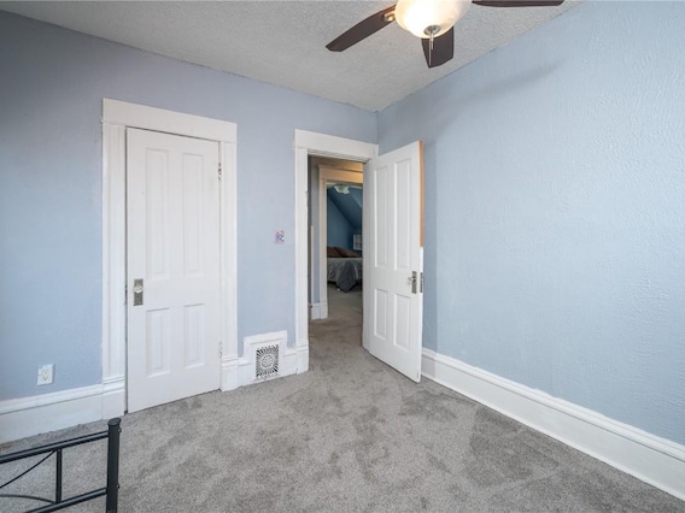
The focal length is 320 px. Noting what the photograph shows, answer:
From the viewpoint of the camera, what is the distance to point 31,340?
1.91m

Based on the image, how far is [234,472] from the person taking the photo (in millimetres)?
1637

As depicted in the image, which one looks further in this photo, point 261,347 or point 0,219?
point 261,347

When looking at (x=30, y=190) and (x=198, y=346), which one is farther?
(x=198, y=346)

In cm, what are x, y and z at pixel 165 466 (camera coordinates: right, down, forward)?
(-94, 112, 167)

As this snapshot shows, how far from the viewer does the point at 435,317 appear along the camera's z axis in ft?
9.17

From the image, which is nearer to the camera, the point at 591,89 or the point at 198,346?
the point at 591,89

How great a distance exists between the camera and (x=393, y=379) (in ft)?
9.01

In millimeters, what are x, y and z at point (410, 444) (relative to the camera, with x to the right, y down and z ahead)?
(394, 1104, 1893)

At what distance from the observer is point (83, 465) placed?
166 centimetres

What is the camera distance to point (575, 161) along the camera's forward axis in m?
1.92

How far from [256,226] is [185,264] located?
629 millimetres

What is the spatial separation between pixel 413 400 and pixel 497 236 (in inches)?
53.2

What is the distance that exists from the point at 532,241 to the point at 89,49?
3152 millimetres

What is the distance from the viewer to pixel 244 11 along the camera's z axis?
1.86m

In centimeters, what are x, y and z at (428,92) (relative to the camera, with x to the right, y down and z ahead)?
(74, -142, 280)

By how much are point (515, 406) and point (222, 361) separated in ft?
7.07

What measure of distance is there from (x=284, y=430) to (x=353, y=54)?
2.60 m

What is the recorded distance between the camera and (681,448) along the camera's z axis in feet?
5.22

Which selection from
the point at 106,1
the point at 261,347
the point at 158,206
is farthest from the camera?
the point at 261,347

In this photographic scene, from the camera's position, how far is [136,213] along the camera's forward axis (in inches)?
85.7

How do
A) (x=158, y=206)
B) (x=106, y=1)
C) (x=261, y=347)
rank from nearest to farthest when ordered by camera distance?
(x=106, y=1) < (x=158, y=206) < (x=261, y=347)

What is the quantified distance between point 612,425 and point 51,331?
3.33 metres
